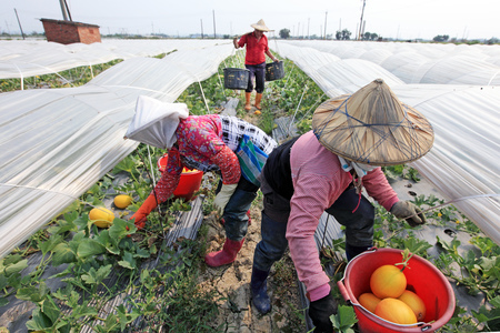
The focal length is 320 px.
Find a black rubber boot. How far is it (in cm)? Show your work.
Position in the image: (260, 291)
Edge pixels: (255, 266), (263, 313)
Apparent size = √((263 − 255)² + (313 − 266)²) = 48 px
Actual size ≈ 23.0 cm
Depth = focal length × actual size / apparent size = 320 × 23.0 / 48 = 153.3 cm
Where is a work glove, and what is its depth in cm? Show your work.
Position in the image: (408, 213)
Edge pixels: (392, 205), (425, 222)
Apparent size = √((425 − 392)² + (222 − 205)²) = 37 px
Actual size ≈ 15.1 cm
Depth = focal length × actual size / apparent size = 320 × 15.1 / 37 = 130.6 cm
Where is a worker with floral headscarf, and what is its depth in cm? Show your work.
Position in the image: (203, 157)
Edge pixels: (146, 97), (246, 232)
Apparent size = √((246 − 146)² + (232 − 97)²) = 168 px
Actual size ≈ 77.4 cm
Depth = focal length × actual size / apparent size = 320 × 77.4 / 168 = 147.4 cm
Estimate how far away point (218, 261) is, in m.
1.742
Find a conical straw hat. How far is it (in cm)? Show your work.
Position in the image: (372, 127)
Edge pixels: (312, 117), (433, 138)
Apparent size = √((433 − 312)² + (138 − 117)²) = 123 px
Actual size ≈ 37.6 cm
Depth = focal length × actual size / apparent size = 320 × 37.6 / 123 = 97.8 cm
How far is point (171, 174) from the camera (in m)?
1.586
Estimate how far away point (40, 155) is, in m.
1.312
